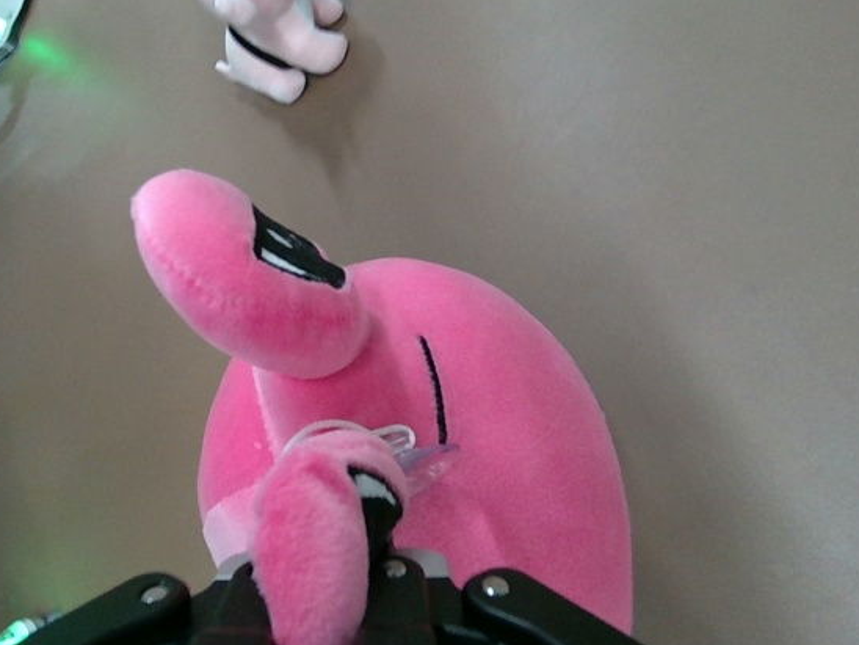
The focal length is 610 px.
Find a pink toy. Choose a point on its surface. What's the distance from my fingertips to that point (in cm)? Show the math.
Where the fingertips would meet: at (343, 521), depth ≈ 16.4 cm
Pink toy: at (376, 344), depth ≈ 21.6 cm
Forward = object depth − fingertip depth = 21.6 − 16.4 = 5.2 cm
Right of the fingertips ≈ 0.9 cm
Down from the fingertips ≈ -4.4 cm
Straight-line distance = √(forward² + right² + down²) = √(5.2² + 0.9² + (-4.4)²) = 6.9 cm
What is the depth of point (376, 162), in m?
0.534
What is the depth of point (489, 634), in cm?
10.4
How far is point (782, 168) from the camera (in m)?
0.371
